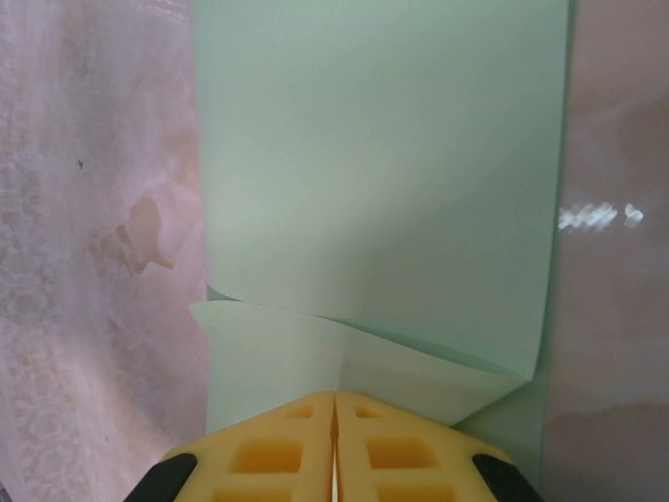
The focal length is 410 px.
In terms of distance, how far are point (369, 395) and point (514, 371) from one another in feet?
0.108

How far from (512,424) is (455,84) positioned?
0.189ft

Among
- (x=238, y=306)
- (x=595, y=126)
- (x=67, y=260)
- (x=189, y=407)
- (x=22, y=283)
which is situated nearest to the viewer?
(x=595, y=126)

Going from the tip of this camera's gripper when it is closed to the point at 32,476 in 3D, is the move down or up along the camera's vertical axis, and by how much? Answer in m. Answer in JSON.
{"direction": "down", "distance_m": 0.158}

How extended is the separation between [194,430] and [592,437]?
0.126 meters

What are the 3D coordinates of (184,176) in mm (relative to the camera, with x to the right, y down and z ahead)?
(-46, -24, 127)

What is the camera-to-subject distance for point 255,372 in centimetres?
11.4

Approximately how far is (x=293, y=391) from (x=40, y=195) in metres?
0.212

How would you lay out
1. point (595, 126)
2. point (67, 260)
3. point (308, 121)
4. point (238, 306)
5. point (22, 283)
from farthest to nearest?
1. point (22, 283)
2. point (67, 260)
3. point (238, 306)
4. point (308, 121)
5. point (595, 126)

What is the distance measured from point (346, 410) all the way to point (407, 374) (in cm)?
1.4

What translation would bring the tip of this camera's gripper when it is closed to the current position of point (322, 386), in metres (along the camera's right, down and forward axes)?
(-0.004, -0.004, 0.004)

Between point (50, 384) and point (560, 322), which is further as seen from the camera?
point (50, 384)

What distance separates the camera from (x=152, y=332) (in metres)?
0.157

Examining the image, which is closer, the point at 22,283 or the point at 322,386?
the point at 322,386

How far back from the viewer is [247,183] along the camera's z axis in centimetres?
10.5

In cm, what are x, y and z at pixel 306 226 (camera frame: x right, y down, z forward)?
(-0.6, -0.7, 9.3)

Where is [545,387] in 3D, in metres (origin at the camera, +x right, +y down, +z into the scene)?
(0.033, 0.021, 0.065)

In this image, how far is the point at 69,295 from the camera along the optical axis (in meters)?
0.221

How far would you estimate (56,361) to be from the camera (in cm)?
25.5

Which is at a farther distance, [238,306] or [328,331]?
[238,306]

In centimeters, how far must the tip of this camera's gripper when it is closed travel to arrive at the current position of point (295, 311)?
2.5

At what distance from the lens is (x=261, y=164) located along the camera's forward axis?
0.100 m

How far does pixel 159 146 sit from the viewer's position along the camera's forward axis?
0.134 m

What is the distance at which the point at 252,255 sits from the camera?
0.354 ft

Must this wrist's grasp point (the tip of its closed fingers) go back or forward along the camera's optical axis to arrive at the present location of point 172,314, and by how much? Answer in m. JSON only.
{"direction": "forward", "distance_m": 0.050}

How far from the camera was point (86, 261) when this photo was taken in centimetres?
19.5
